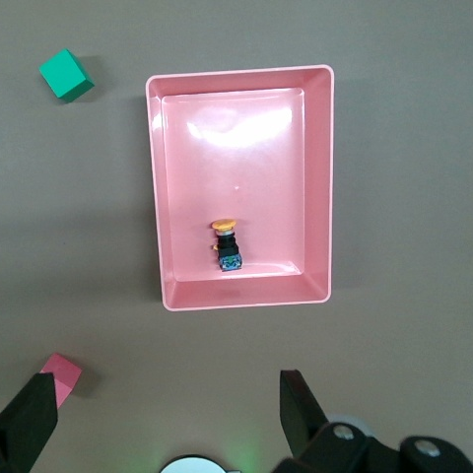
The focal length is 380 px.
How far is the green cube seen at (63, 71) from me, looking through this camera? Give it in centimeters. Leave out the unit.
53.1

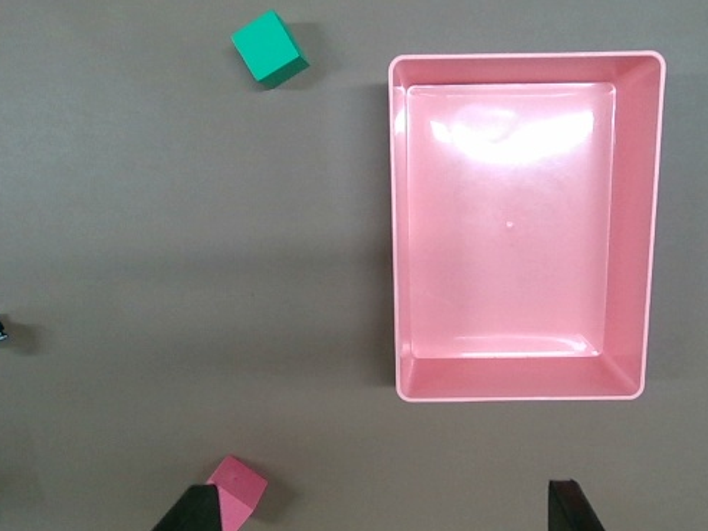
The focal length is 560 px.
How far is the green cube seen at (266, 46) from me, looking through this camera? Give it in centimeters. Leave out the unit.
53.0

